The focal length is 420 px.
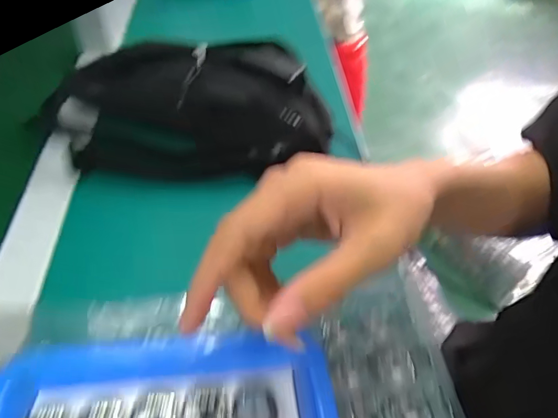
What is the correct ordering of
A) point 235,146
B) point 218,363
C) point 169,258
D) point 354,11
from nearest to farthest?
point 218,363 → point 235,146 → point 169,258 → point 354,11

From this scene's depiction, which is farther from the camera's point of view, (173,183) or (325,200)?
(173,183)

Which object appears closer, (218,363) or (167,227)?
(218,363)

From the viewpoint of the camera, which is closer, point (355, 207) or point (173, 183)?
point (355, 207)

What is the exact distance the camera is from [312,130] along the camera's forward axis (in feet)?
1.50

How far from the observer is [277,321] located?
0.585 ft

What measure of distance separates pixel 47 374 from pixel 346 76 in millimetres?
1036

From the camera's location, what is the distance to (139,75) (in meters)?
0.44

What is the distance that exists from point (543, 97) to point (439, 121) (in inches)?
18.31

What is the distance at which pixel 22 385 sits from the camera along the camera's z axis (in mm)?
221

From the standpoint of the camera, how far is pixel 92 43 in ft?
1.78

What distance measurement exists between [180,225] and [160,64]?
16.7cm

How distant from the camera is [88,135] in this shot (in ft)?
1.38

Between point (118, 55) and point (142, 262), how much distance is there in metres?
0.23

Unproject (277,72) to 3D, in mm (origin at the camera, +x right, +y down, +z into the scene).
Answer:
(-1, -140, 430)

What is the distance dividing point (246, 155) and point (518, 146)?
199.1 cm

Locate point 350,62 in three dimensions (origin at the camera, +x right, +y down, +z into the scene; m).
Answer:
(0.182, -0.376, 1.076)

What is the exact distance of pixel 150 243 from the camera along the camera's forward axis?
466 mm

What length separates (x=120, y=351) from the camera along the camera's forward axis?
0.797 ft

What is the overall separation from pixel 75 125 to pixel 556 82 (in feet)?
7.24

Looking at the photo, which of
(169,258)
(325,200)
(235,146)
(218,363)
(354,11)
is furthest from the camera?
(354,11)

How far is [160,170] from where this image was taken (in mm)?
424

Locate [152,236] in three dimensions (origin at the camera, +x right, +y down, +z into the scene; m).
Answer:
(-0.139, 0.030, 0.461)
